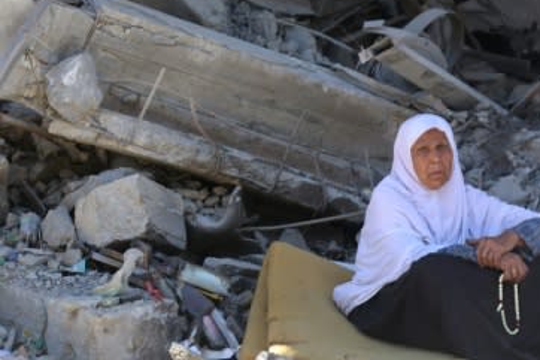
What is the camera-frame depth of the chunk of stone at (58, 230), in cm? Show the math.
Edge pixels: (60, 204), (60, 249)
True span across the view ~ 17.2 cm
Span in pixels = 249 - 204 = 45 px
Focal length ~ 3880 px
Depth = focal length * true span / span in pixels = 3880 * 17.2 / 45 = 1483.0 cm
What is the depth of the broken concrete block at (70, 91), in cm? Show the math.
Edge pixels: (78, 53), (78, 122)
True span across the view ~ 27.0 cm
Span in pixels = 122 - 53 = 69 px
Depth = focal length * true span / span in pixels = 3880 * 27.0 / 69 = 1518.3 cm
